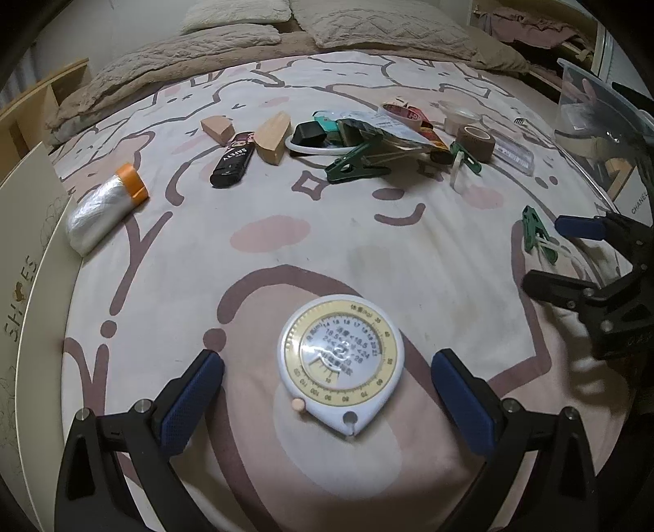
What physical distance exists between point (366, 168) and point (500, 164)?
16.7cm

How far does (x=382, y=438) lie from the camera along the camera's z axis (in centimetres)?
8.6

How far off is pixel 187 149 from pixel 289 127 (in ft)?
0.412

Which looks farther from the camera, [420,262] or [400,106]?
[400,106]

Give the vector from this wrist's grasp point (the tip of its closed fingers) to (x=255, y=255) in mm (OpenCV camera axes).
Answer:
(-39, -49, 8)

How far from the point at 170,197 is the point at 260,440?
0.194 metres

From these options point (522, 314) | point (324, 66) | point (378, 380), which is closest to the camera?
point (378, 380)

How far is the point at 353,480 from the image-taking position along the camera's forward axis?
0.076 m

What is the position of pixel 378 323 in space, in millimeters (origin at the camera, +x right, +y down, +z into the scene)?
(22, 17, 101)

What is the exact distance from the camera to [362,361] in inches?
3.62

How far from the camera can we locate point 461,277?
0.125 meters

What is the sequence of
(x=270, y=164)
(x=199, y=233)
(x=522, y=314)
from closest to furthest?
(x=522, y=314) < (x=199, y=233) < (x=270, y=164)

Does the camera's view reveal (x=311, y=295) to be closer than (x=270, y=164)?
Yes

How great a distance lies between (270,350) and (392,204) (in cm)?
11.8

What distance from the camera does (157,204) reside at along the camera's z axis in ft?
0.570

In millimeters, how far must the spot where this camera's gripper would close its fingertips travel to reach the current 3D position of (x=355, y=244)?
59

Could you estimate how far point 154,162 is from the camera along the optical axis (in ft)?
0.730

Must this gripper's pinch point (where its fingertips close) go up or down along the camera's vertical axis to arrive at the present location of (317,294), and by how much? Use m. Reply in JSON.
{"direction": "up", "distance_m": 0.028}

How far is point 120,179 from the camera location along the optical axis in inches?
5.82

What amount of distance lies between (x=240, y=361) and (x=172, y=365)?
38 mm

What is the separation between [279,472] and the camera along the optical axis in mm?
79

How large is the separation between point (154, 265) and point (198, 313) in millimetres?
57

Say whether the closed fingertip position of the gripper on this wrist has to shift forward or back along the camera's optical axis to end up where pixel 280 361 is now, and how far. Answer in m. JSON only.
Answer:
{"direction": "back", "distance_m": 0.036}

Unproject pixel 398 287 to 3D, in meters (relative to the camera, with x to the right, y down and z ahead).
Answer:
(0.038, 0.004, 0.124)

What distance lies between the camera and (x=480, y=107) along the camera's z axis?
31.0 centimetres

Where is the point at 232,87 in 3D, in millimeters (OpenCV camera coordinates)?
(-172, -362, 344)

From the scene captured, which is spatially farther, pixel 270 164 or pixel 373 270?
pixel 270 164
